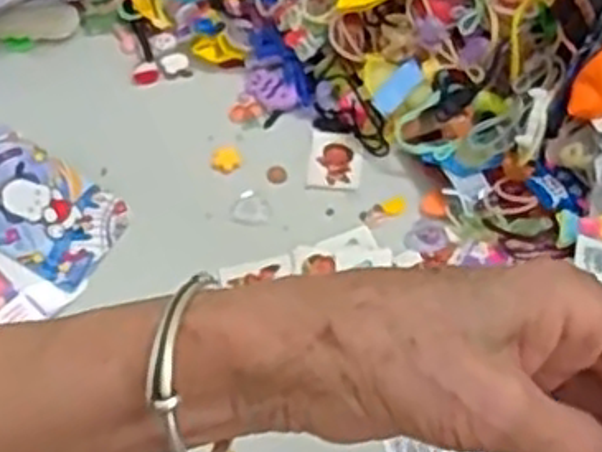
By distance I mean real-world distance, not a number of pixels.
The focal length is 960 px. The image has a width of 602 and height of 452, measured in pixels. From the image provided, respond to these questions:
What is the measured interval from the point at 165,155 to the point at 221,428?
30.6cm

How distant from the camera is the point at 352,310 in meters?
0.253

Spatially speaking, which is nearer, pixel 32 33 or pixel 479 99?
pixel 479 99

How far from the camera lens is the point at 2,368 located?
289 millimetres

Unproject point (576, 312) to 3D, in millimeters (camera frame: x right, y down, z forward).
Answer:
(76, 24, 261)

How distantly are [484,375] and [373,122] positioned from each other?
330mm

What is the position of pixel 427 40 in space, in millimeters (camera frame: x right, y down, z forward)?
(73, -105, 552)

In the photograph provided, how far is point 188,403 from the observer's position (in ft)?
0.915

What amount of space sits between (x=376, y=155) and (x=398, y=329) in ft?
1.045

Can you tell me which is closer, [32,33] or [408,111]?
[408,111]

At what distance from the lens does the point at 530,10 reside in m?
0.532

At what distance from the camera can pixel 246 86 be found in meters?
0.599

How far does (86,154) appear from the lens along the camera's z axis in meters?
0.570

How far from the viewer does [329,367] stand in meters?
0.255

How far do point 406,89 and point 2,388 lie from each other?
33.3 cm

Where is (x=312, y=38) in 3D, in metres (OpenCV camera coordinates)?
(0.008, -0.110, 0.578)

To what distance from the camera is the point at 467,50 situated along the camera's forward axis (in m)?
0.551

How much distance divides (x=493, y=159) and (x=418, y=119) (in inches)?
2.02

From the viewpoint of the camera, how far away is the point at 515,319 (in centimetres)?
25.8

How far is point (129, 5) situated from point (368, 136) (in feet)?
0.574
